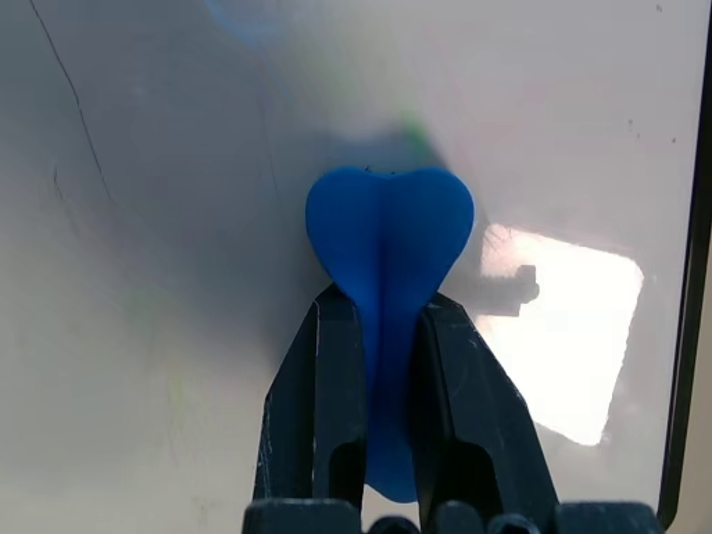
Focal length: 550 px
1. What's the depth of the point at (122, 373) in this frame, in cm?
about 13.8 centimetres
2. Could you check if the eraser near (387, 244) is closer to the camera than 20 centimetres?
yes
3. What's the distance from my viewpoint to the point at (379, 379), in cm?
about 10.8 centimetres
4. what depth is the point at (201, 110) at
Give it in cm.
about 11.5 centimetres
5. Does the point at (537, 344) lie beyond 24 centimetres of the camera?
no
